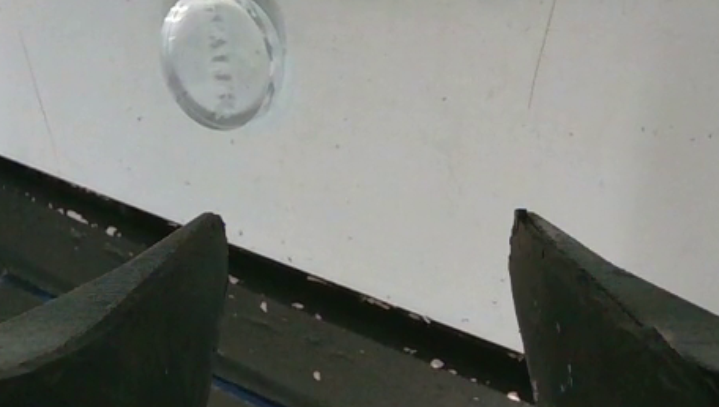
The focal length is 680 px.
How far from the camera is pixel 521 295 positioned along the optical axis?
0.139 m

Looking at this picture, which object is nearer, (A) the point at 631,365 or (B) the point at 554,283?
(A) the point at 631,365

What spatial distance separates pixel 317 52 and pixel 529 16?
0.272 ft

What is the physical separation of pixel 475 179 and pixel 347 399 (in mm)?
123

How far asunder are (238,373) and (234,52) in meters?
0.156

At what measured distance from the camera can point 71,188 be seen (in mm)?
360

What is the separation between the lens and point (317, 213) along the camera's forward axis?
0.933ft

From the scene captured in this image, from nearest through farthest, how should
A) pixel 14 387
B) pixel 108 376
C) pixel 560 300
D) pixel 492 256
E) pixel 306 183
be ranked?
pixel 14 387 → pixel 108 376 → pixel 560 300 → pixel 492 256 → pixel 306 183

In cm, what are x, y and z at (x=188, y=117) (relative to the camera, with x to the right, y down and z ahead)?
(-7.6, -3.8, 30.1)

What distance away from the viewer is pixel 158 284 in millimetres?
103

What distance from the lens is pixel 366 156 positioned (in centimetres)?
26.3

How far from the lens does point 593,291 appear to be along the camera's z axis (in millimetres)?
98

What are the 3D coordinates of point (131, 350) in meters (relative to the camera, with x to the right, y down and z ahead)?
(-0.030, 0.019, 0.092)

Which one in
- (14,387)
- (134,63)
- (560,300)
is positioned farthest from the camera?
(134,63)

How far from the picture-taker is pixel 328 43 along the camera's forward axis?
0.254m

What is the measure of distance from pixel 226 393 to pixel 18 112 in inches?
7.20

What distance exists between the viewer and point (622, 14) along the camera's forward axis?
202mm

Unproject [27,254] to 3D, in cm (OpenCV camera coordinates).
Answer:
(-18.8, 2.9, 38.9)

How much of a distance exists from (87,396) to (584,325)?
6.7cm

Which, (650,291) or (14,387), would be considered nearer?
(14,387)

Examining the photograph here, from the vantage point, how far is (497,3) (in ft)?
0.718

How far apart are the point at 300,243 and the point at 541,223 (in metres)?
0.172

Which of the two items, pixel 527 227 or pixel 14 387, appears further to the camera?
pixel 527 227
